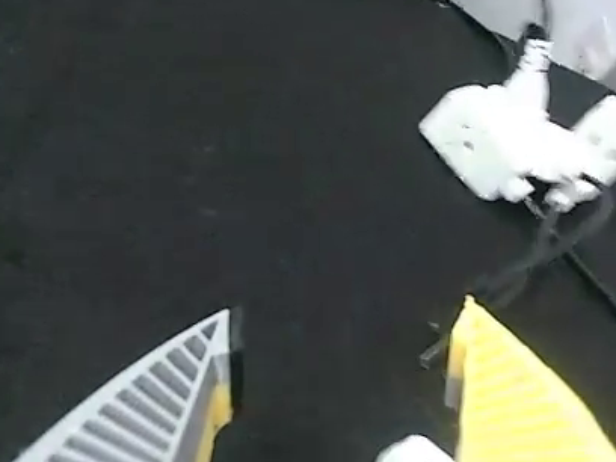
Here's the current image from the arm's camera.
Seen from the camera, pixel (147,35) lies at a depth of 30.3 centimetres.
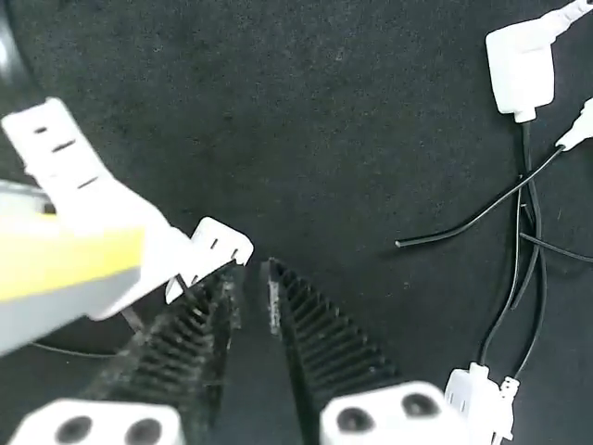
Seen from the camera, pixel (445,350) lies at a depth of 27.7 centimetres.
